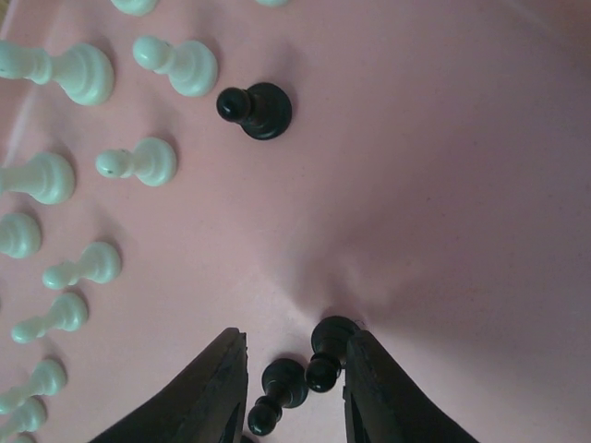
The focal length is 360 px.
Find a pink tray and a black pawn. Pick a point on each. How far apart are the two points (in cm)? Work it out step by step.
Pink tray: pixel (417, 207), depth: about 9.4 cm
Black pawn: pixel (259, 108), depth: about 9.1 cm
Gap in the image plane: about 4.8 cm
Depth gap = 9.4 - 9.1 = 0.3 cm
Total distance = sqrt(gap in the image plane^2 + depth gap^2) = sqrt(4.8^2 + 0.3^2) = 4.8 cm
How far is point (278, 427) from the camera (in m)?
0.12
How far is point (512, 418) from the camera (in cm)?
9.5
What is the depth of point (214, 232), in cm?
11.8
